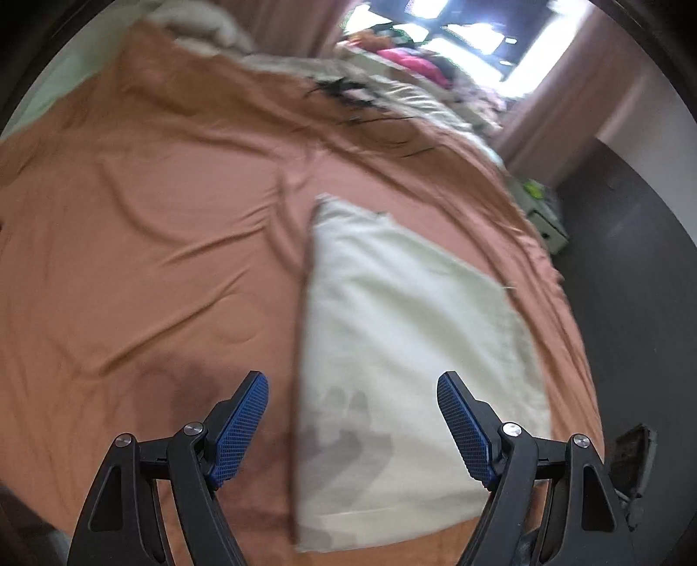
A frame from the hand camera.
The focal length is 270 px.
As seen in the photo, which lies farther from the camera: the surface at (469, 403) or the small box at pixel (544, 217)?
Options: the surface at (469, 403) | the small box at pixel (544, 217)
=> the small box at pixel (544, 217)
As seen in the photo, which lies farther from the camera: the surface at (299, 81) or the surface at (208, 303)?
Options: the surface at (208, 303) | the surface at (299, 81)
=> the surface at (299, 81)
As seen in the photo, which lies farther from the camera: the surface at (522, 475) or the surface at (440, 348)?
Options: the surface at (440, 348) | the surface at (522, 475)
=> the surface at (440, 348)
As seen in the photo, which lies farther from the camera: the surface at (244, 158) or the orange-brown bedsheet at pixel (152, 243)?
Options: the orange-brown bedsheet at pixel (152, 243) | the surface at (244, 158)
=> the surface at (244, 158)
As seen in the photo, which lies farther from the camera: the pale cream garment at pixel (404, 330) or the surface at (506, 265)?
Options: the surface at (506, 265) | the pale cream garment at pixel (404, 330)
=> the surface at (506, 265)
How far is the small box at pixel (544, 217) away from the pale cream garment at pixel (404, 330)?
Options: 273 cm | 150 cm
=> 150 cm
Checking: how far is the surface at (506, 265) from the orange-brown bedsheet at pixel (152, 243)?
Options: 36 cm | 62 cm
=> 62 cm
